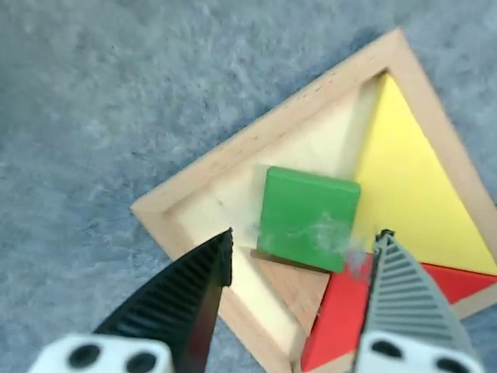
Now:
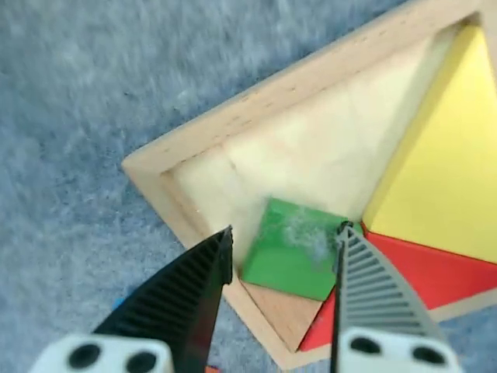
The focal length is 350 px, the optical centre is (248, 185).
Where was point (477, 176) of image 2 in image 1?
[421, 194]
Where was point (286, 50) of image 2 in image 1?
[251, 110]
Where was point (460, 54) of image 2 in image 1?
[381, 99]
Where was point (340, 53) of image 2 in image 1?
[288, 108]
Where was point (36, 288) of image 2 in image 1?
[65, 325]
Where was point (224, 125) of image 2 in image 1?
[207, 169]
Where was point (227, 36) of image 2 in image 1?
[206, 104]
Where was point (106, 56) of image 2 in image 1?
[118, 126]
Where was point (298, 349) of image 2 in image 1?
[299, 368]
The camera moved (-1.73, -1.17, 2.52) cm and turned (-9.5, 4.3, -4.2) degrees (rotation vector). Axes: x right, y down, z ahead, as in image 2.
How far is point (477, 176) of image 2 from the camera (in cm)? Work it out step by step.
In image 1: (421, 194)
Lens distortion: small
Corrected for the turn = (421, 194) rotated by (9.5, -4.3, 4.2) degrees = (391, 148)
Parallax in x = 391 − 477 = -86 px
Pixels from centre = 391 − 248 = 143 px
Depth = (focal length × move right − pixels from centre × move ahead) / parallax = (350 × (-1.73) − 143 × 2.52) / (-86) = (-605.5 − 360.36) / (-86) = -965.86 / (-86) = 11.2 cm
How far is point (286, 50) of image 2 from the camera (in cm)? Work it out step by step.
In image 1: (251, 110)
Lens distortion: small
Corrected for the turn = (251, 110) rotated by (9.5, -4.3, 4.2) degrees = (232, 46)
Parallax in x = 232 − 286 = -54 px
Pixels from centre = 232 − 248 = -16 px
Depth = (focal length × move right − pixels from centre × move ahead) / parallax = (350 × (-1.73) − (-16) × 2.52) / (-54) = (-605.5 − (-40.32)) / (-54) = -565.18 / (-54) = 10.5 cm
